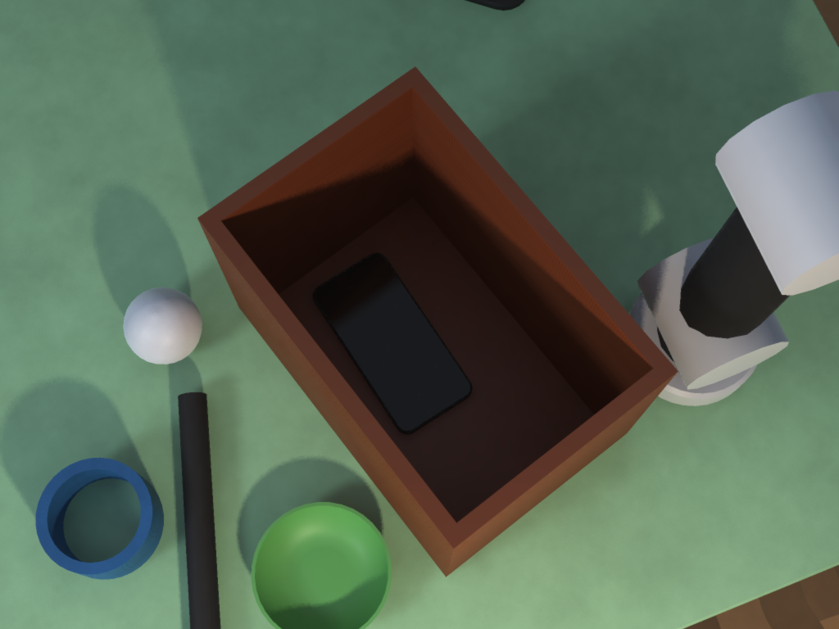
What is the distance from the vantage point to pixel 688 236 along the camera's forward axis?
112.1cm

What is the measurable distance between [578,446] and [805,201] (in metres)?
0.23

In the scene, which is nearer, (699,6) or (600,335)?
(600,335)

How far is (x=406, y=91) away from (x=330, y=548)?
1.271ft

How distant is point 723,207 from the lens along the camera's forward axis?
1129 mm

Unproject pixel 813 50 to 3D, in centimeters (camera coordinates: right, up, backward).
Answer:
(37.7, 25.3, -117.7)

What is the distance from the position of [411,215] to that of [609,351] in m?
0.28

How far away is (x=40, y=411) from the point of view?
107.2cm

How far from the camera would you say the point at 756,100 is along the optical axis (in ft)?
3.81

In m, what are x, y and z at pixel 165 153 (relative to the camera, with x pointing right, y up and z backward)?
(-0.237, 0.150, -1.144)

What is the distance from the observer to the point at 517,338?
3.574 feet

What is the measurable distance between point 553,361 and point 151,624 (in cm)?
40.7

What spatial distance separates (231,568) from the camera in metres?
1.03

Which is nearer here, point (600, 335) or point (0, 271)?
point (600, 335)

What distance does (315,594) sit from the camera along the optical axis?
102.3 cm

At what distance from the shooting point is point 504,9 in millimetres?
1184

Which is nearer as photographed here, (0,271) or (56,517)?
(56,517)

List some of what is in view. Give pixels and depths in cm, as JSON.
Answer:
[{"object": "bowl", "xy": [321, 569], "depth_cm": 102.9}]
